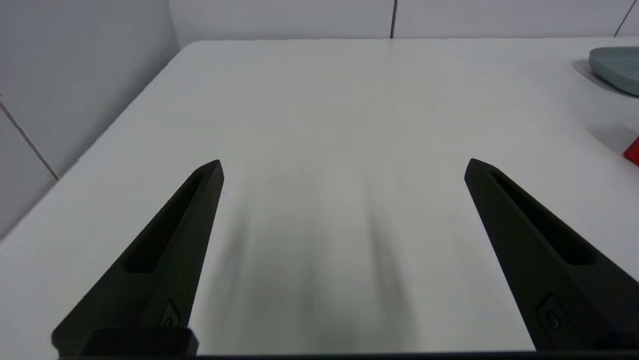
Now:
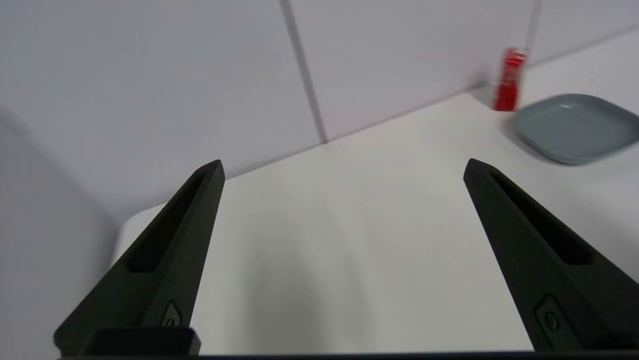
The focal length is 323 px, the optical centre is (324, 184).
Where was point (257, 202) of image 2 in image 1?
[311, 62]
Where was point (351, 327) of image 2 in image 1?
[373, 146]
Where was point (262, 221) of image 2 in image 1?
[311, 73]
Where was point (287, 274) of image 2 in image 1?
[323, 106]
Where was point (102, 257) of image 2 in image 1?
[158, 56]
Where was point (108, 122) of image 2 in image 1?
out of view
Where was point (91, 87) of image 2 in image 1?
out of view
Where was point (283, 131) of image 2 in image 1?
[357, 6]
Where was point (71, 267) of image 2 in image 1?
[134, 38]
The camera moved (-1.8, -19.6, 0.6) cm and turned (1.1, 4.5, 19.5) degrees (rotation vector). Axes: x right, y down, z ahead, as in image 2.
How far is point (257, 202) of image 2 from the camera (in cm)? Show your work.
Same point in image 1: (311, 62)
Lens distortion: small
With the camera's turn undone = (311, 62) rotated by (-1.1, -4.5, -19.5) degrees = (247, 83)
Shift in y = 83 - 202 = -119 px
Pixels from centre = 83 - 184 = -101 px
Depth = (focal length · move down - pixels from centre · move ahead) / shift = (323 · (-19.6) - (-101) · 0.6) / (-119) = (-6330.8 - (-60.6)) / (-119) = -6270.2 / (-119) = 52.7 cm
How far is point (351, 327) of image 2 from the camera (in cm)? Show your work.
Same point in image 1: (373, 146)
Lens distortion: small
With the camera's turn undone = (373, 146) rotated by (-1.1, -4.5, -19.5) degrees = (333, 143)
Shift in y = 143 - 327 = -184 px
Pixels from centre = 143 - 184 = -41 px
Depth = (focal length · move down - pixels from centre · move ahead) / shift = (323 · (-19.6) - (-41) · 0.6) / (-184) = (-6330.8 - (-24.6)) / (-184) = -6306.2 / (-184) = 34.3 cm
